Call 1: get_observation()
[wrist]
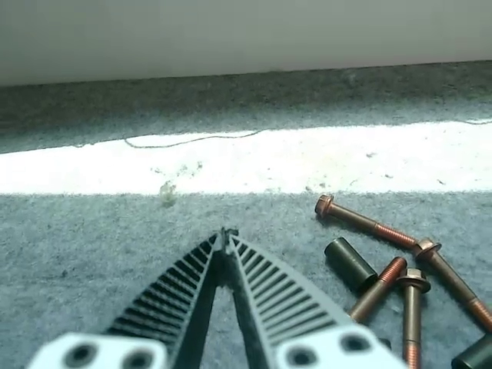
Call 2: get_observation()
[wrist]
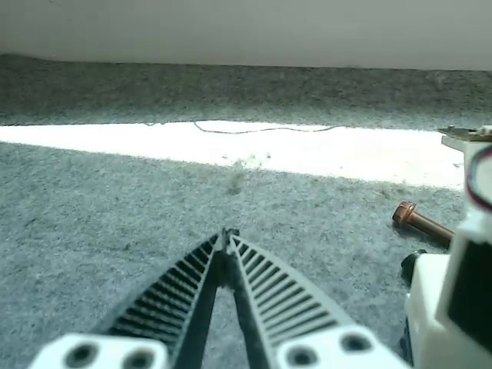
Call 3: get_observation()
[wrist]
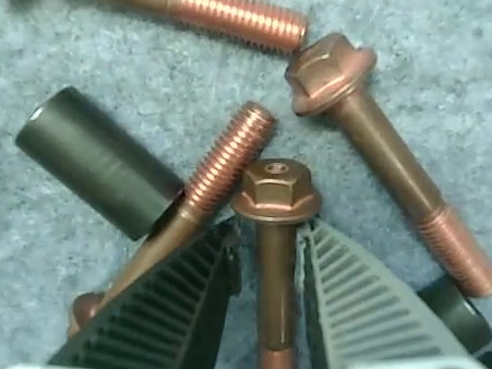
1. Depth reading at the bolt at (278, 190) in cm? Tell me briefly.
10.5 cm or so.
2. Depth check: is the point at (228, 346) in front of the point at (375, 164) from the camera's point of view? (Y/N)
N
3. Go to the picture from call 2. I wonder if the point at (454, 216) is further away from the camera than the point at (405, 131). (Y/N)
N
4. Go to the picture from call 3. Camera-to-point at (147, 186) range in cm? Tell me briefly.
I'd say 10.8 cm.
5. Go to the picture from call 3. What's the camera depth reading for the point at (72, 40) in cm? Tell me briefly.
Maybe 11.3 cm.
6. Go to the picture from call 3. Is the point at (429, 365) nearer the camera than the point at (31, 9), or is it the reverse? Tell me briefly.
That's the point at (429, 365).
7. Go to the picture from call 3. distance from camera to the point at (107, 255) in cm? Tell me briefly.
12.8 cm from the camera.
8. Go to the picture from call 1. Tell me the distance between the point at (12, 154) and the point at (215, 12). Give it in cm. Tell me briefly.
About 27.2 cm apart.
